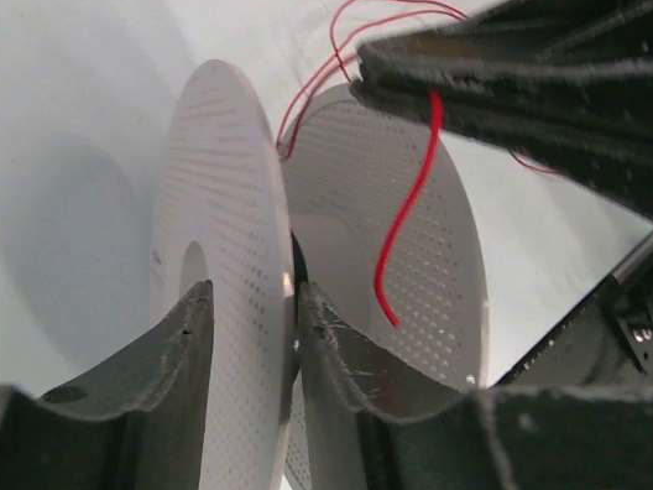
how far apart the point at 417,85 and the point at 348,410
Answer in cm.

My estimate is 8.5 centimetres.

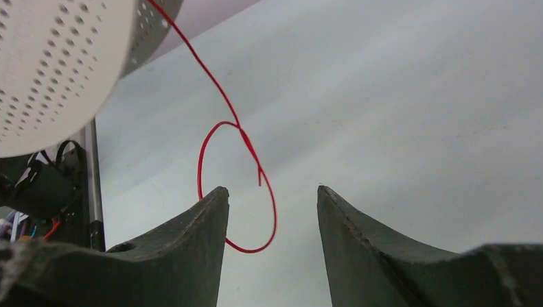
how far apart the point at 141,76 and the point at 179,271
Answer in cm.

My estimate is 56.2 centimetres.

